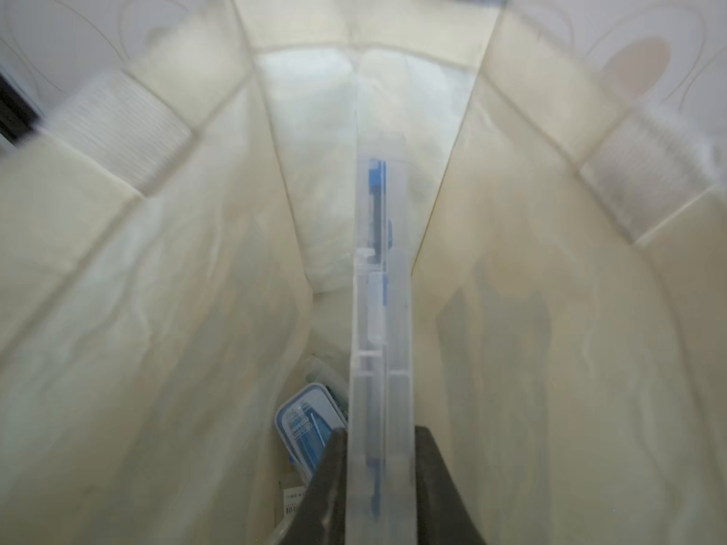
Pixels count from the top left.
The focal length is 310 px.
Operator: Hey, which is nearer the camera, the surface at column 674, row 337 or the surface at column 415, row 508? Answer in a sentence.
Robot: Comparing how far the surface at column 674, row 337 and the surface at column 415, row 508 are from the camera, the nearer is the surface at column 415, row 508.
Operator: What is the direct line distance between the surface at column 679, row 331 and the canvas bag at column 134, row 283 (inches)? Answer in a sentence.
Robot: Measured point to point, the surface at column 679, row 331 and the canvas bag at column 134, row 283 are 7.6 in apart.
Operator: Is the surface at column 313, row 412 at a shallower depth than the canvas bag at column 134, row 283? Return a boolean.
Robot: false
